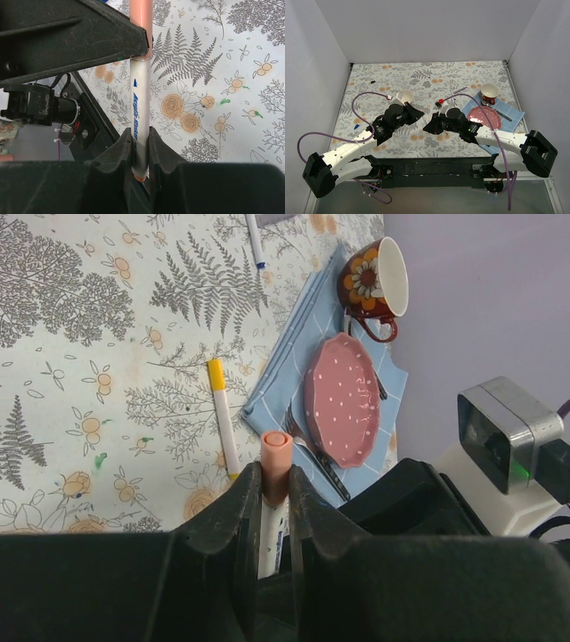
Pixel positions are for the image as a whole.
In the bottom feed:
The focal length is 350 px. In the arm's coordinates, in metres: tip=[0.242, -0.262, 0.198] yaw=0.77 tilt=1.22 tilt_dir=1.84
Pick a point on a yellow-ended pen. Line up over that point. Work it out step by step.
Yellow-ended pen: at (221, 414)
Spot straight below the gripper: (87, 469)
Offset right in the picture ≈ 0.122 m
Offset up in the picture ≈ 0.052 m
Picture right, in the arm's axes = (cos(yaw), sin(yaw)) = (cos(0.77), sin(0.77)) = (0.718, 0.696)
Picture up, in the arm's axes = (-sin(yaw), cos(yaw)) = (-0.696, 0.718)
Move = offset right × picture right + offset up × picture up = 0.122 × (0.718, 0.696) + 0.052 × (-0.696, 0.718) = (0.051, 0.122) m
Target = tip + move = (0.242, -0.262) + (0.051, 0.122) = (0.293, -0.140) m
Distance to move = √(0.051² + 0.122²) = 0.132 m
Lined up already (within 0.02 m)? 0.132 ≥ 0.02, so no
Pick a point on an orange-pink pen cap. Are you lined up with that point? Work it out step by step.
Orange-pink pen cap: at (276, 453)
Spot straight below the gripper: (87, 469)
Offset right in the picture ≈ -0.014 m (measured in the arm's xy plane; from this camera angle, the point appears right of the landing spot)
Offset up in the picture ≈ 0.008 m
Picture right, in the arm's axes = (cos(yaw), sin(yaw)) = (cos(0.77), sin(0.77)) = (0.718, 0.696)
Picture up, in the arm's axes = (-sin(yaw), cos(yaw)) = (-0.696, 0.718)
Move = offset right × picture right + offset up × picture up = -0.014 × (0.718, 0.696) + 0.008 × (-0.696, 0.718) = (-0.016, -0.004) m
Target = tip + move = (0.242, -0.262) + (-0.016, -0.004) = (0.226, -0.266) m
Distance to move = √((-0.016)² + (-0.004)²) = 0.016 m
Lined up (within 0.02 m)? 0.016 < 0.02, so yes
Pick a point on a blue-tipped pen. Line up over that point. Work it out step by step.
Blue-tipped pen: at (256, 241)
Spot straight below the gripper: (87, 469)
Offset right in the picture ≈ 0.161 m
Offset up in the picture ≈ 0.255 m
Picture right, in the arm's axes = (cos(yaw), sin(yaw)) = (cos(0.77), sin(0.77)) = (0.718, 0.696)
Picture up, in the arm's axes = (-sin(yaw), cos(yaw)) = (-0.696, 0.718)
Move = offset right × picture right + offset up × picture up = 0.161 × (0.718, 0.696) + 0.255 × (-0.696, 0.718) = (-0.062, 0.295) m
Target = tip + move = (0.242, -0.262) + (-0.062, 0.295) = (0.180, 0.033) m
Distance to move = √((-0.062)² + 0.295²) = 0.301 m
Lined up already (within 0.02 m)? 0.301 ≥ 0.02, so no
